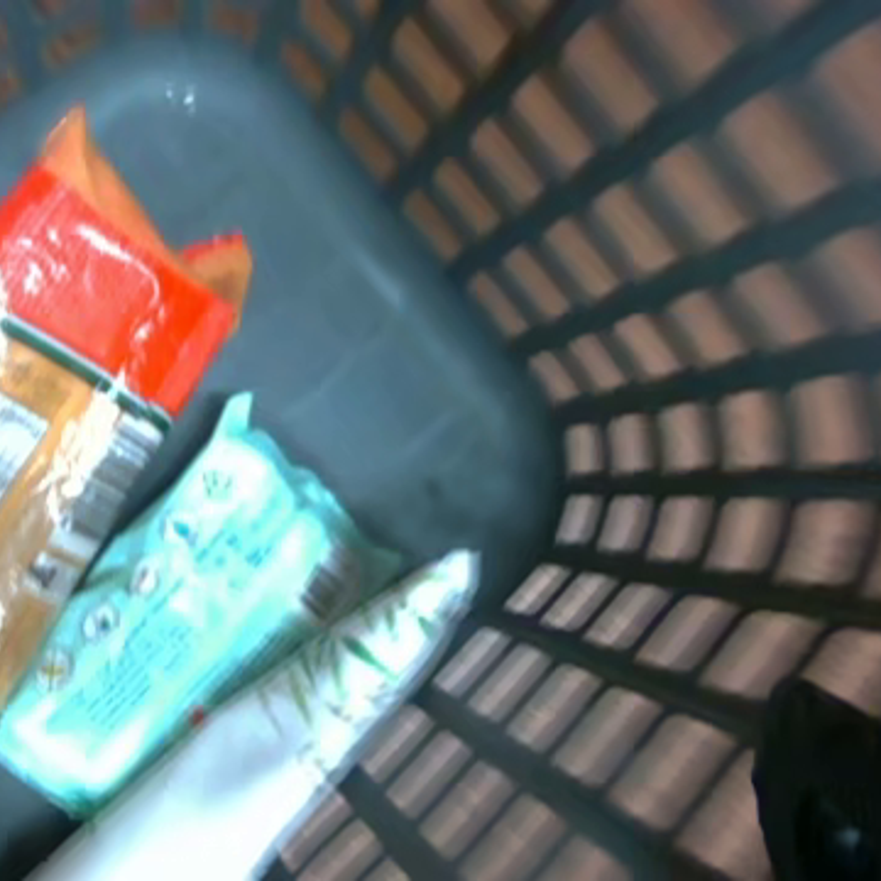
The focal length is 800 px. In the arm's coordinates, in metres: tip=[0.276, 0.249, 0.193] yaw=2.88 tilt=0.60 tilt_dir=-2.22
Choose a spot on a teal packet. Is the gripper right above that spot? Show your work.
Teal packet: pixel (241, 564)
Going straight down, the gripper lands at: (193, 597)
Gap right in the picture ≈ 0.014 m
Gap up in the picture ≈ 0.010 m
Picture right, in the arm's axes = (cos(yaw), sin(yaw)) = (cos(2.88), sin(2.88)) = (-0.966, 0.259)
Picture up, in the arm's axes = (-sin(yaw), cos(yaw)) = (-0.259, -0.966)
Move = gap right × picture right + gap up × picture up = 0.014 × (-0.966, 0.259) + 0.010 × (-0.259, -0.966) = (-0.016, -0.006) m
Goal = tip + move = (0.276, 0.249) + (-0.016, -0.006) = (0.260, 0.243) m
Distance to move = √((-0.016)² + (-0.006)²) = 0.017 m
Lined up (within 0.02 m)? 0.017 < 0.02, so yes
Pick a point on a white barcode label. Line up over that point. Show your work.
White barcode label: pixel (89, 517)
Going straight down, the gripper lands at: (193, 597)
Gap right in the picture ≈ -0.031 m
Gap up in the picture ≈ 0.024 m
Picture right, in the arm's axes = (cos(yaw), sin(yaw)) = (cos(2.88), sin(2.88)) = (-0.966, 0.259)
Picture up, in the arm's axes = (-sin(yaw), cos(yaw)) = (-0.259, -0.966)
Move = gap right × picture right + gap up × picture up = -0.031 × (-0.966, 0.259) + 0.024 × (-0.259, -0.966) = (0.024, -0.031) m
Goal = tip + move = (0.276, 0.249) + (0.024, -0.031) = (0.300, 0.218) m
Distance to move = √(0.024² + (-0.031)²) = 0.039 m
Lined up to begin with (within 0.02 m)? 0.039 ≥ 0.02, so no
